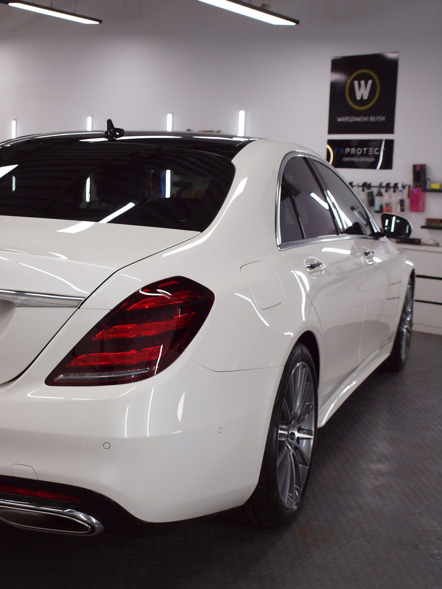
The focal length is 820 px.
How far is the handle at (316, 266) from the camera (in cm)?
307.1
